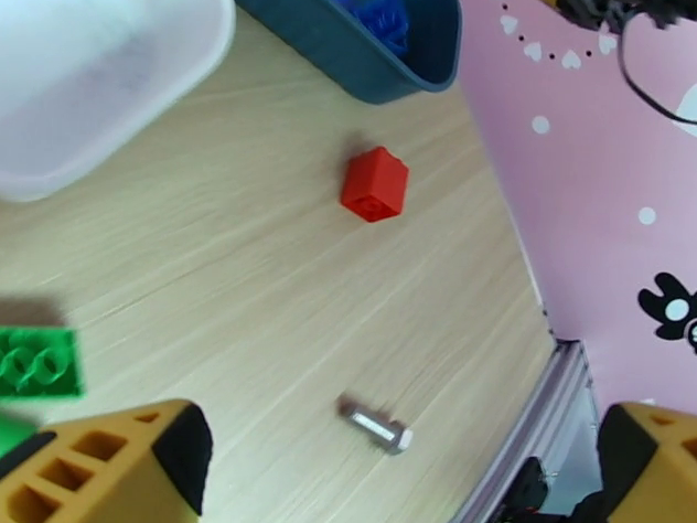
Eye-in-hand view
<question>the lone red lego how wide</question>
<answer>The width across the lone red lego works out to 44 millimetres.</answer>
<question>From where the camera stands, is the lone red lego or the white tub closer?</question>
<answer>Of the lone red lego and the white tub, nearest the camera position is the white tub.</answer>
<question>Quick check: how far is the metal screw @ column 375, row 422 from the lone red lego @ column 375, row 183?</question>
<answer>The vector from the metal screw to the lone red lego has a length of 158 millimetres.</answer>
